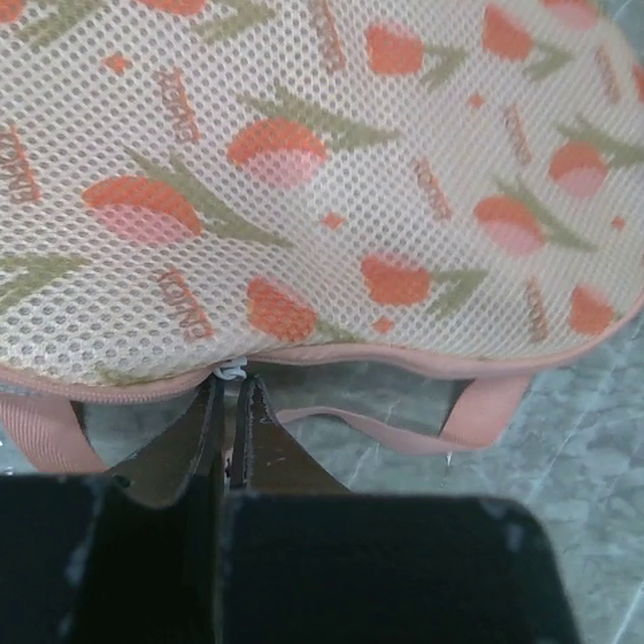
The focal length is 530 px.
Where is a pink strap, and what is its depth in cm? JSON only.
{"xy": [32, 432], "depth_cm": 16.3}
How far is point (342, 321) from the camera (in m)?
0.150
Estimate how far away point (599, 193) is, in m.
0.195
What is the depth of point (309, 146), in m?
0.158
